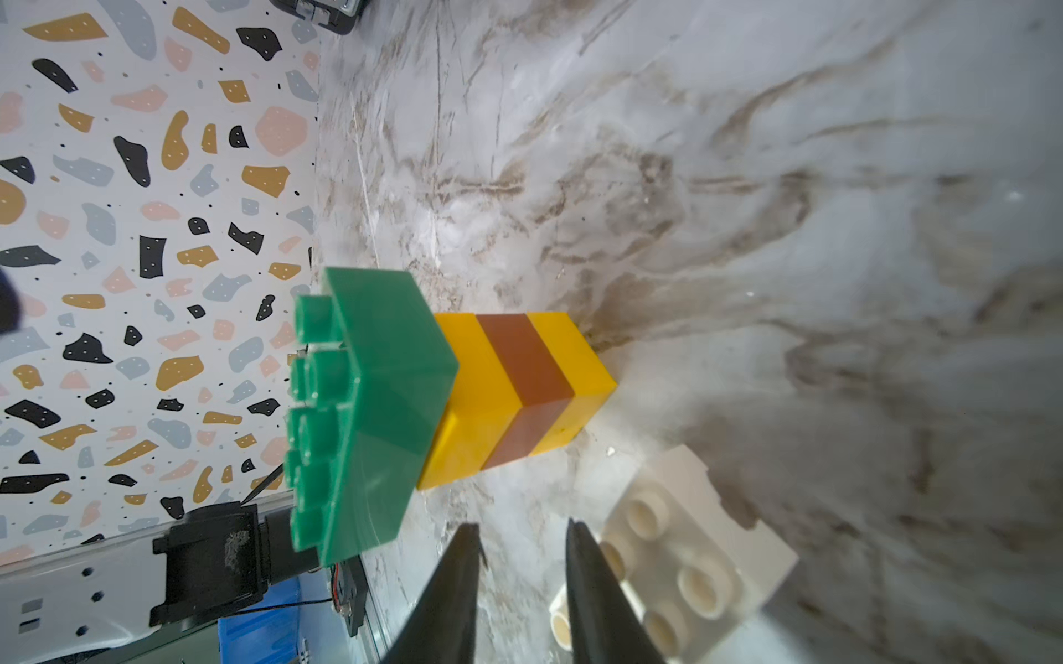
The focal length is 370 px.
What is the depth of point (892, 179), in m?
0.07
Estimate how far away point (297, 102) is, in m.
0.50
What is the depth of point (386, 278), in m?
0.08
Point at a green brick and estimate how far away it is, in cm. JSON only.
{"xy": [374, 374], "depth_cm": 6.2}
